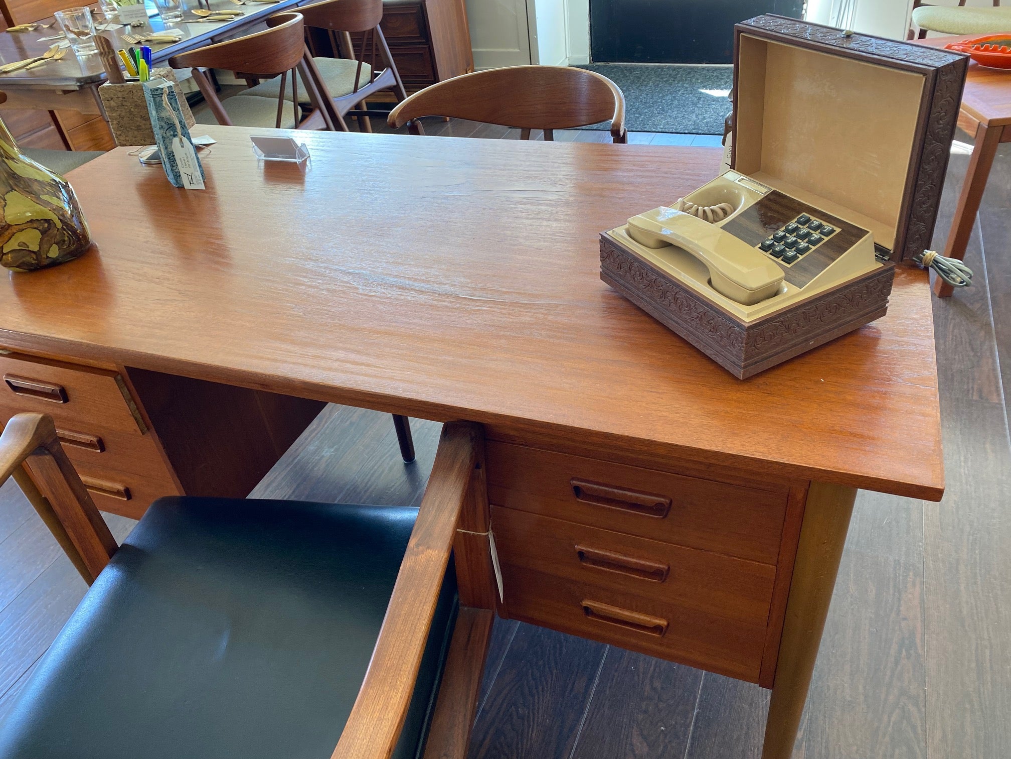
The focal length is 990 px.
1. Is the coiled telephone cord @ (705, 211) nearer than 30 inches to the camera or not?
nope
2. Could you estimate how far the vintage push-button telephone @ (801, 198) is from the camera (inches)? Use a full sentence.
The vintage push-button telephone @ (801, 198) has a depth from the camera of 40.5 inches.
3. How far away does the box lid sit from the point where this was shot (inches)? Use a full sentence.
In camera coordinates, the box lid has a depth of 38.5 inches.
4. What distance is there between the coiled telephone cord @ (705, 211) and the box lid @ (848, 122) (inches)? Use a full sentence.
The real-world distance between the coiled telephone cord @ (705, 211) and the box lid @ (848, 122) is approximately 6.4 inches.
5. the camera and the point at (578, 367) less than 20 inches apart?
nope
6. What depth does the camera see the point at (312, 273) at (inches)? Use a full sentence.
The point at (312, 273) lies at roughly 46.8 inches from the camera.
7. How far does the camera sit from the point at (470, 546) (inches)? Use a full sentence.
The point at (470, 546) appears at a camera distance of 43.5 inches.
8. Depth reading at the point at (353, 260) (inches)? Use a full sentence.
The camera is separated from the point at (353, 260) by 47.5 inches.
